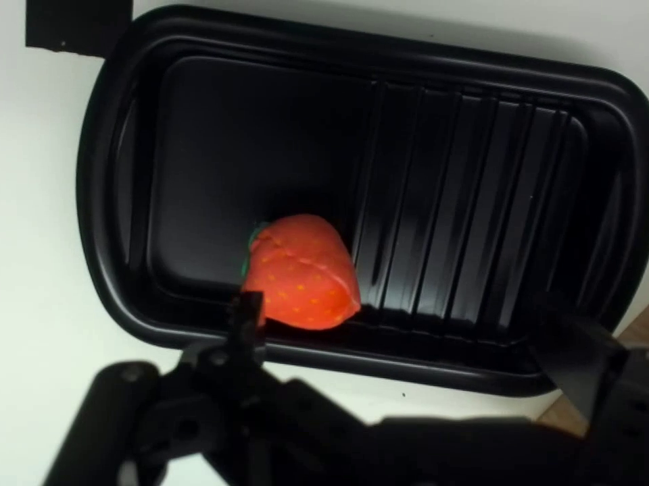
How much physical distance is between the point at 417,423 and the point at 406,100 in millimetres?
174

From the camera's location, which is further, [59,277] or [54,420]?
[54,420]

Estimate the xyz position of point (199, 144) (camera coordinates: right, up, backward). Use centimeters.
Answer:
(-6.1, 4.8, -24.0)

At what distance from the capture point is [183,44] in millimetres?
209

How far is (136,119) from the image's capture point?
22.5cm

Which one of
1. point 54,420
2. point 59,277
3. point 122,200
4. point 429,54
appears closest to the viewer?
point 429,54

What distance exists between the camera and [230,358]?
11.4cm

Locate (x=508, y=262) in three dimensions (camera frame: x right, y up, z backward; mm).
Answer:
(94, -10, -259)

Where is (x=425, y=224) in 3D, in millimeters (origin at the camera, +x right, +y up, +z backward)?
(51, 9, -254)

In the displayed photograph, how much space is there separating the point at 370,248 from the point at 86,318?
158 millimetres

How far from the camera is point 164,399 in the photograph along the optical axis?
107 millimetres

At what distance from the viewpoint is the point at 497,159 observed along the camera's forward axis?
24.6 cm

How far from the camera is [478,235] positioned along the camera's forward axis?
0.26 metres

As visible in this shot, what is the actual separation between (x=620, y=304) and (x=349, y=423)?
0.20 metres

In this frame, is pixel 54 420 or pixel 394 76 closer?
pixel 394 76

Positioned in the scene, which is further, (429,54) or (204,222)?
(204,222)

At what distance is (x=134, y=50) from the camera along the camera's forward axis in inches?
8.13

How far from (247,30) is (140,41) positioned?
4.6 cm

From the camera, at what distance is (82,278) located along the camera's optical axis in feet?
0.85

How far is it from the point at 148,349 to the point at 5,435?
0.10 metres

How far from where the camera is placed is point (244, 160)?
0.24m

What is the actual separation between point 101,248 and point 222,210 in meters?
0.06

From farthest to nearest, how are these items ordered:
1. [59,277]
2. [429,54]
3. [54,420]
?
1. [54,420]
2. [59,277]
3. [429,54]
